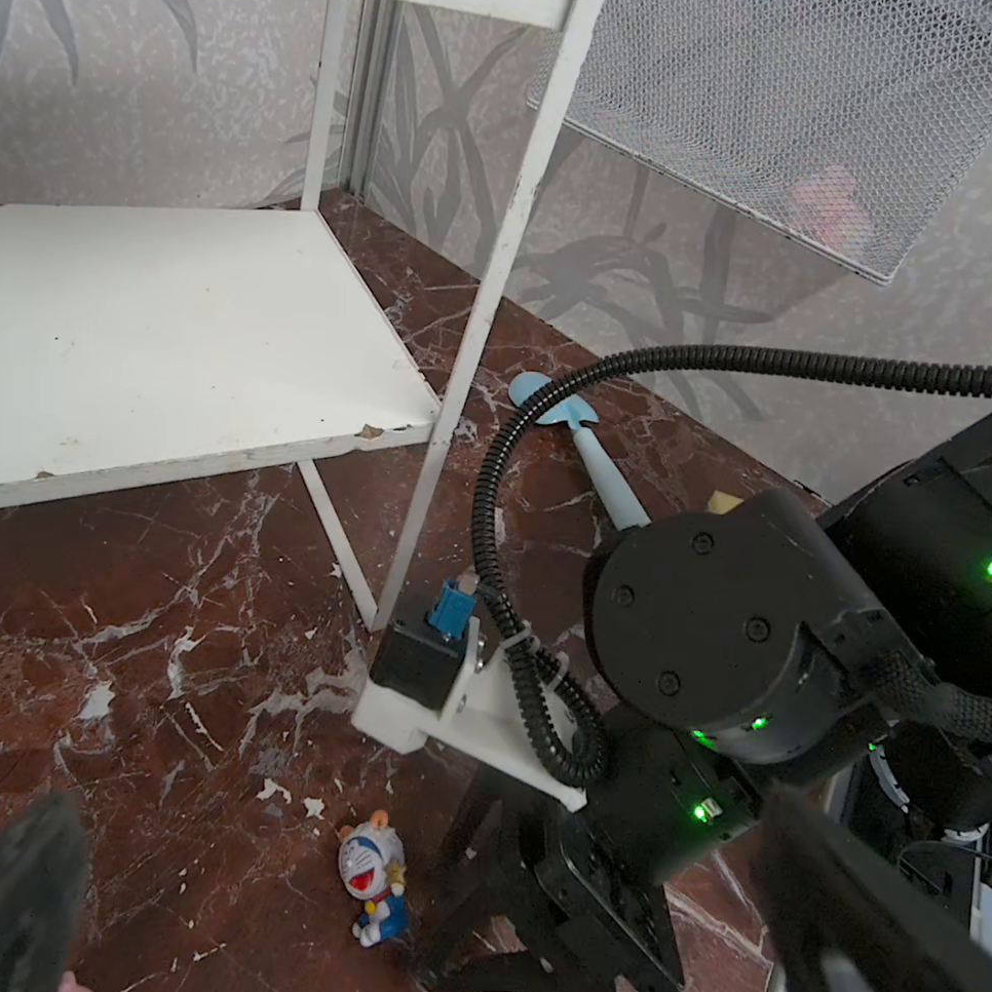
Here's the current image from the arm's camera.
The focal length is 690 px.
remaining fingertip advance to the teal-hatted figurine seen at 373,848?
14.8 cm.
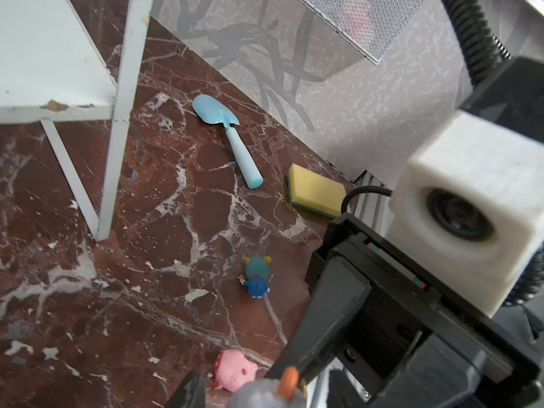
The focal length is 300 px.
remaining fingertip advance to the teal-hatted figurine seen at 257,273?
23.1 cm.
